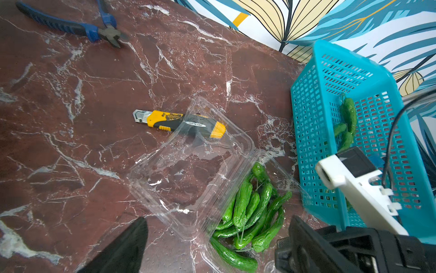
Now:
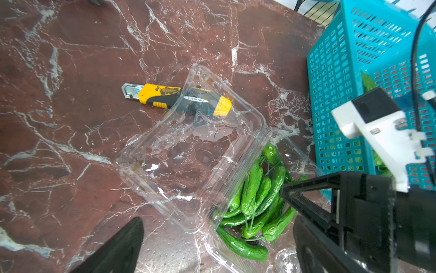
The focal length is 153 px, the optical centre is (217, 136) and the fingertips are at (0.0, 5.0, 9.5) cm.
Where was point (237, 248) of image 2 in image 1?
[228, 258]
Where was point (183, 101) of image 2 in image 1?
[184, 126]
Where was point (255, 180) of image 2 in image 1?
[245, 195]
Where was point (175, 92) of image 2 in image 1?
[178, 118]
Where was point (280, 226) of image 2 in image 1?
[268, 237]
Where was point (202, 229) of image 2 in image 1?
[197, 240]
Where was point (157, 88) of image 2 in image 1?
[163, 114]
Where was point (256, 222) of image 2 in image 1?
[247, 234]
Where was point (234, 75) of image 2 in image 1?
[227, 104]
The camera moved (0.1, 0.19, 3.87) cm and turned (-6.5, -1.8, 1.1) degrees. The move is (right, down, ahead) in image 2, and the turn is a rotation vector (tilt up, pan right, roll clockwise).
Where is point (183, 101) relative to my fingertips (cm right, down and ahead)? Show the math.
Match in image 1: (184, 126)
Lens distortion: small
With the camera's turn undone = (184, 126) rotated by (6.5, 1.8, -1.1) degrees = (188, 109)
Shift in y = 109 - 101 = 8 px, too small to triangulate
Depth ≈ 22.1 cm
Right of the camera ≈ -5.0 cm
Down from the camera ≈ -4.6 cm
From the fingertips = (right, down, depth) - fingertips = (-5.0, -4.6, 22.1) - (0.0, 5.0, 9.5) = (-5.0, -9.6, 12.6) cm
Would closing now pinch that exact spot? no
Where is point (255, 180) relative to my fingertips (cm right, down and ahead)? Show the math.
Match in image 1: (245, 195)
Lens distortion: small
With the camera's turn undone = (245, 195) rotated by (6.5, 1.8, -1.1) degrees = (250, 176)
Shift in x = 250 - 255 = -5 px, too small to triangulate
Depth ≈ 22.2 cm
Right of the camera ≈ 5.5 cm
Down from the camera ≈ 6.0 cm
From the fingertips = (right, down, depth) - fingertips = (5.5, 6.0, 22.2) - (0.0, 5.0, 9.5) = (5.5, 1.0, 12.7) cm
Would closing now pinch that exact spot? no
